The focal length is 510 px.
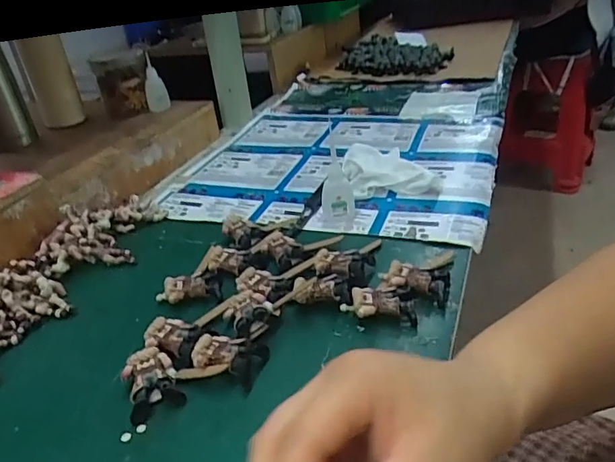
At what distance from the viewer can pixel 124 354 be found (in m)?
0.42

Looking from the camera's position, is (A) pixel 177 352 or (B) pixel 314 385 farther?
(A) pixel 177 352

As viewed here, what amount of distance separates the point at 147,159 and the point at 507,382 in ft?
1.91

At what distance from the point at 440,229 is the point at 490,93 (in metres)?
0.45

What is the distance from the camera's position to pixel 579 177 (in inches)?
78.74

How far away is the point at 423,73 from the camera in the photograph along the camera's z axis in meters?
0.97

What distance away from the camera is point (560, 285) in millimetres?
332

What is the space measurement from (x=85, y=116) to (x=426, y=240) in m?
0.61

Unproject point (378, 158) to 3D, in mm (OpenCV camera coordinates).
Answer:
(90, -91, 639)

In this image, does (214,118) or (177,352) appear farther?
(214,118)

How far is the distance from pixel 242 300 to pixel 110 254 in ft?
0.61

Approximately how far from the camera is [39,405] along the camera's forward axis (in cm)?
38.2

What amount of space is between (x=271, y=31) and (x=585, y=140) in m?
1.43

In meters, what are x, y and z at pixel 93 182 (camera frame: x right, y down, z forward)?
(-0.259, -0.058, 0.612)

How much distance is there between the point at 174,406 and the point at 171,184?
39.5 centimetres

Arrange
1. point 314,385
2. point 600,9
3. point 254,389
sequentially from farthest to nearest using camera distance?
point 600,9 > point 254,389 > point 314,385

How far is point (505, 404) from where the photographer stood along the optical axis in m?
0.23

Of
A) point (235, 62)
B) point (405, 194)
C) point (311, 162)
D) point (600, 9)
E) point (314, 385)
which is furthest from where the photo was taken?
point (600, 9)

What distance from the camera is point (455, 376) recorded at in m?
0.22

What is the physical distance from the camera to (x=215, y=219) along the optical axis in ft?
1.99

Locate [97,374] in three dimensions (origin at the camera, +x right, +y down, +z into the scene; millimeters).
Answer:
(-168, 115, 406)

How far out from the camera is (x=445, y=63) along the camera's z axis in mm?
1051
